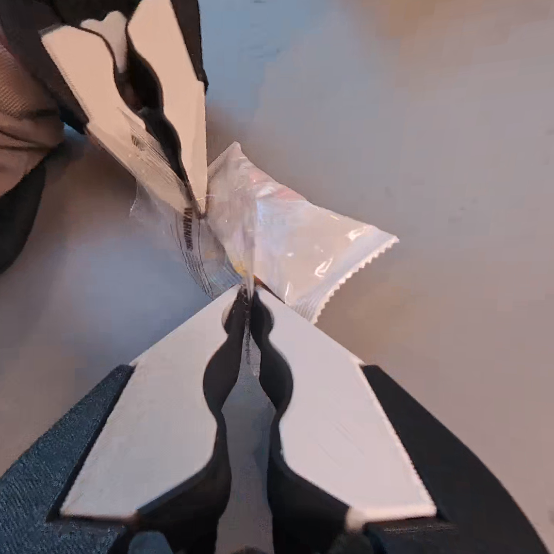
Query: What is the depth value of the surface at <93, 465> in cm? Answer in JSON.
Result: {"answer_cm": 6.5}
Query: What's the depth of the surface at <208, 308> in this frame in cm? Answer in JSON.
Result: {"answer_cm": 11.7}
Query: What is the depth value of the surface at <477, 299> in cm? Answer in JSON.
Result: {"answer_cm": 14.1}
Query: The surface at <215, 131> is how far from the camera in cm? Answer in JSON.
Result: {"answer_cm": 25.7}
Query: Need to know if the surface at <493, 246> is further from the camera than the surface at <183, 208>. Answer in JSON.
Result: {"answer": false}
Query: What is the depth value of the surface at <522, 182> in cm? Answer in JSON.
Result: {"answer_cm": 15.3}
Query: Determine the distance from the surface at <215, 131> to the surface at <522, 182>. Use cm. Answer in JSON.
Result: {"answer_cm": 17.4}
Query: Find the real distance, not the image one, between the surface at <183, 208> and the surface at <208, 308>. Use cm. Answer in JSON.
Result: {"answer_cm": 10.5}
